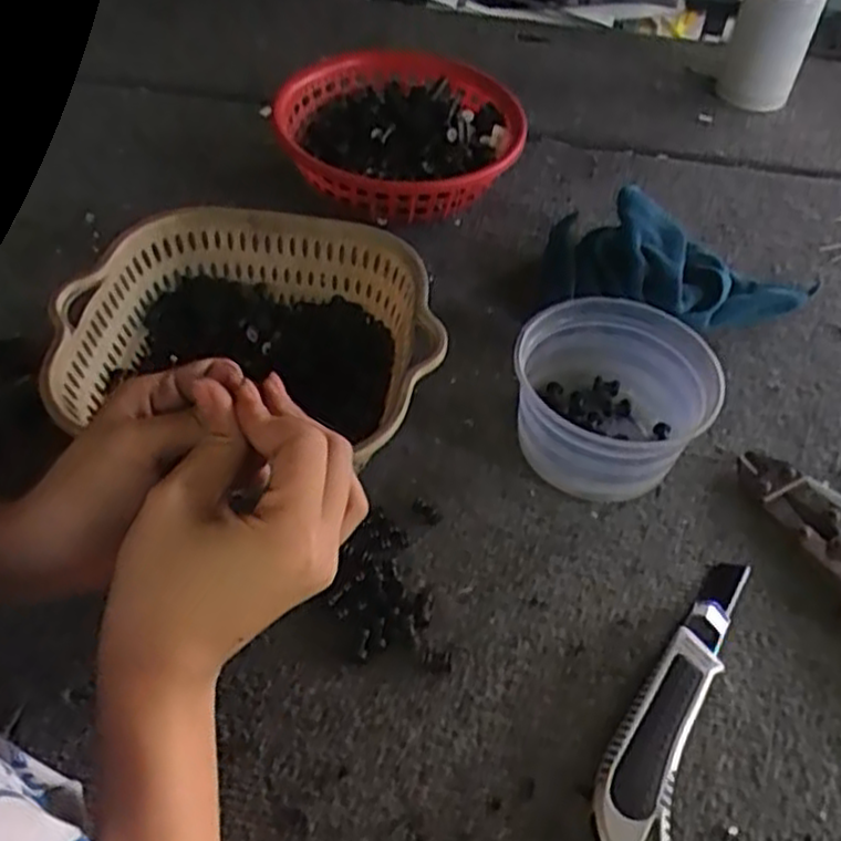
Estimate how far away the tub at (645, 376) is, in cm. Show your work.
Edges: (518, 398), (725, 398)
True size ≈ 12.5 cm
Size in pixels = 725 - 518 = 207 px
Focal length ≈ 810 px
Distance from the camera = focal length × true size / size in pixels = 810 × 12.5 / 207 = 48.9 cm
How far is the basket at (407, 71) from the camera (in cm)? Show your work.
Edges: (274, 129), (528, 129)
True size ≈ 20.7 cm
Size in pixels = 528 - 274 = 254 px
Distance from the camera = focal length × true size / size in pixels = 810 × 20.7 / 254 = 66.0 cm
